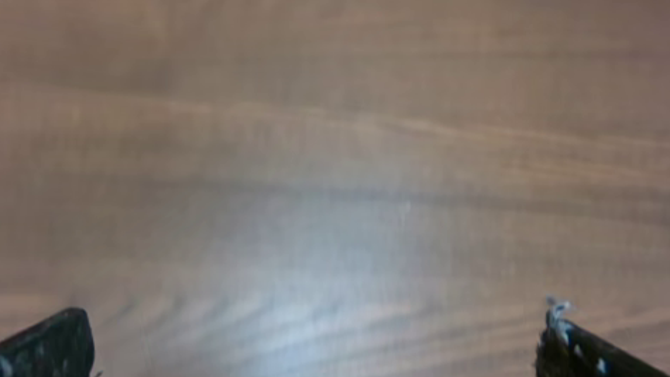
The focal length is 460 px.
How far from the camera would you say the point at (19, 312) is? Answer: 0.290 meters
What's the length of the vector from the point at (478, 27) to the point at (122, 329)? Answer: 0.428 meters
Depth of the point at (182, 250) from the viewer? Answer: 0.327 meters
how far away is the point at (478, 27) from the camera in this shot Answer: 0.476 meters
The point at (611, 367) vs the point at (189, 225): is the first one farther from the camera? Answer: No
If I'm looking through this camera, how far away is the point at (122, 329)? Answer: 0.299 meters
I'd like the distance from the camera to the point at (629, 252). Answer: 0.407 meters
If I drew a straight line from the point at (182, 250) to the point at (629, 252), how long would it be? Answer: 0.376 meters
